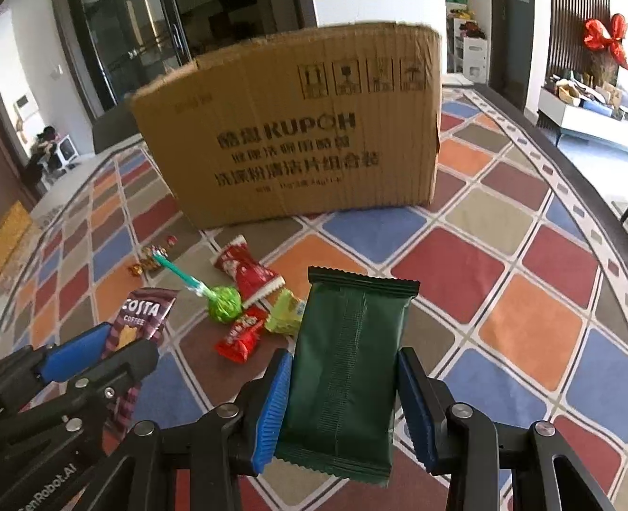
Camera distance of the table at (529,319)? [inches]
6.1 in
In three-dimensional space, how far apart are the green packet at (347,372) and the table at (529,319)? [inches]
5.5 in
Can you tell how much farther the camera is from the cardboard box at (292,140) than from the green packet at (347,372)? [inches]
3.8 in
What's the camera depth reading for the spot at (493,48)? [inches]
85.4 in
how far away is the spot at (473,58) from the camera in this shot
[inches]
95.7 in
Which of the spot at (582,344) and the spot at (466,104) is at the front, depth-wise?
the spot at (582,344)
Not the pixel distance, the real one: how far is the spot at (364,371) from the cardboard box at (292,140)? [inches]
6.5 in
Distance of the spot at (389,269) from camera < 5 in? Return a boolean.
false
